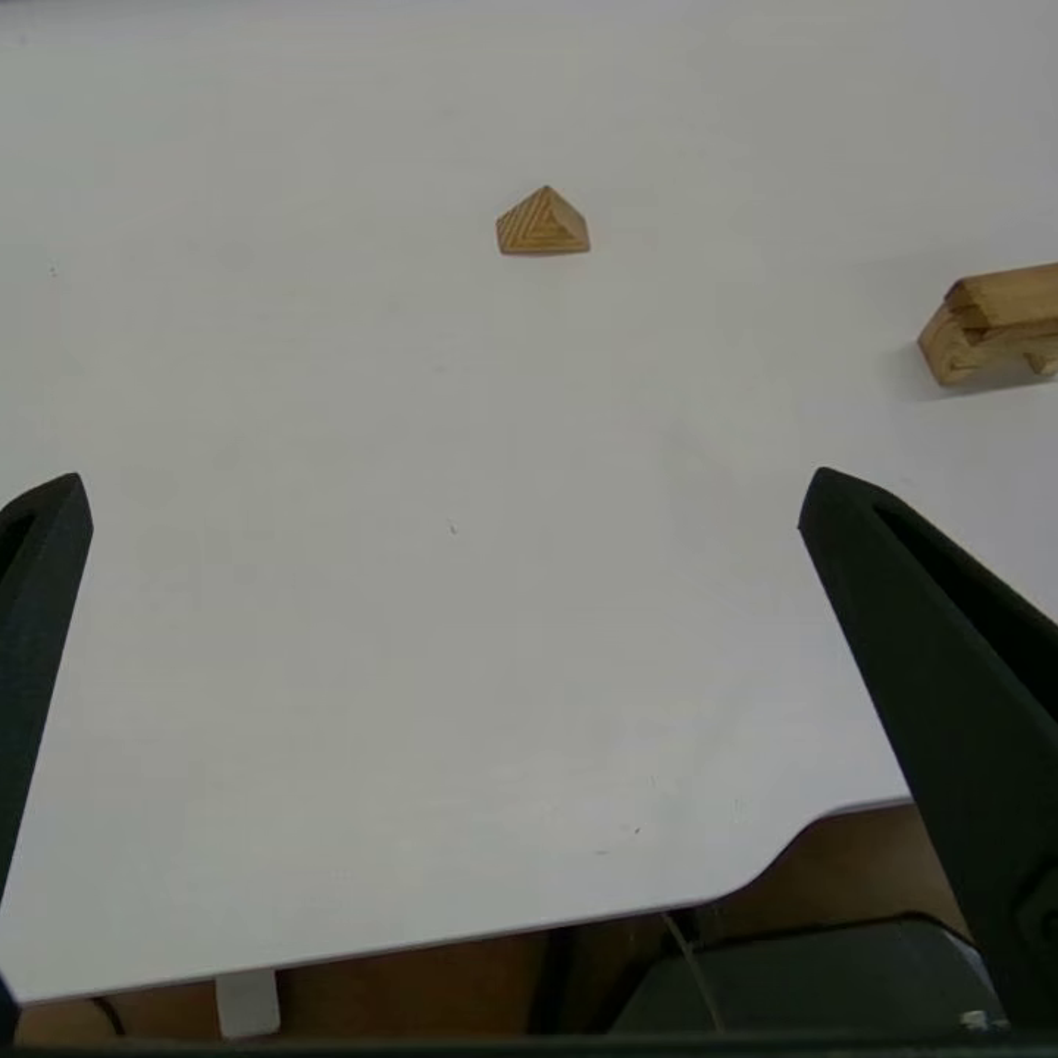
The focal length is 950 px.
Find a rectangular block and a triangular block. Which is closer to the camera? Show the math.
Rectangular block: at (1032, 296), depth ≈ 42.2 cm
Triangular block: at (542, 225), depth ≈ 48.7 cm
Compare the depths: 42.2 < 48.7
Answer: rectangular block
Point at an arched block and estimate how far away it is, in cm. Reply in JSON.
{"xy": [973, 354], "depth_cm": 43.4}
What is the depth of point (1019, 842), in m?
0.08
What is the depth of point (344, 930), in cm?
33.8
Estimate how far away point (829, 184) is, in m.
0.52
